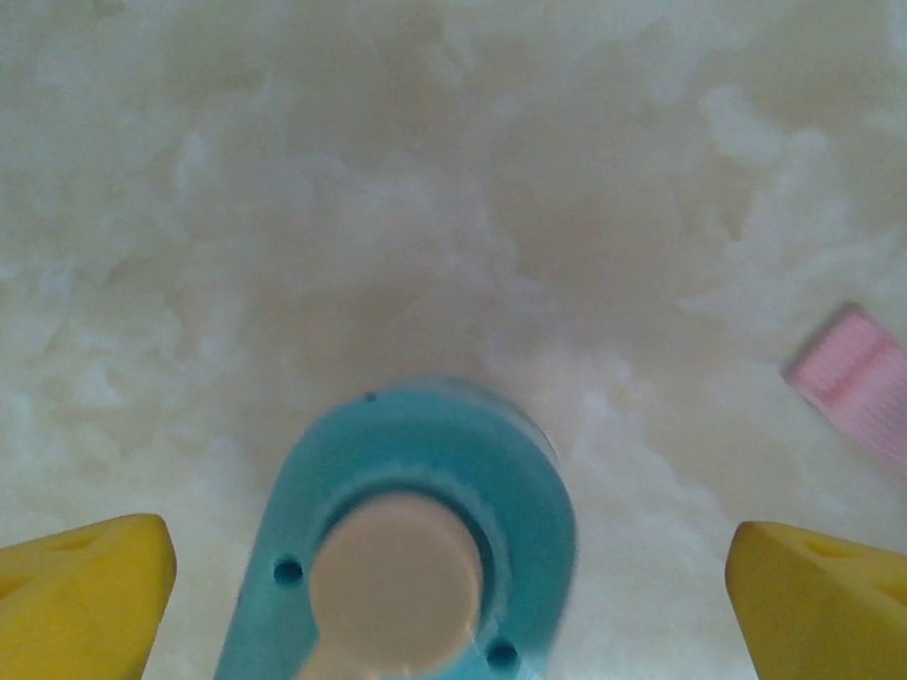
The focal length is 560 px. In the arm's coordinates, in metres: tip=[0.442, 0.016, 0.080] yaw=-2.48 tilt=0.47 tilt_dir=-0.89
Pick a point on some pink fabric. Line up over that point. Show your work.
Pink fabric: at (852, 374)
Where the gripper would land: (459, 546)
Error right in the image: about 0.107 m
Error up in the image: about 0.025 m
Image right, in the arm's axes = (cos(yaw), sin(yaw)) = (cos(-2.48), sin(-2.48)) = (-0.789, -0.614)
Image up, in the arm's axes = (-sin(yaw), cos(yaw)) = (0.614, -0.789)
Move = error right * image right + error up * image up = 0.107 * (-0.789, -0.614) + 0.025 * (0.614, -0.789) = (-0.069, -0.085) m
Goal = tip + move = (0.442, 0.016) + (-0.069, -0.085) = (0.373, -0.069) m
Distance to move = sqrt((-0.069)^2 + (-0.085)^2) = 0.109 m
Lined up before the move (within 0.02 m)? 0.109 >= 0.02, so no
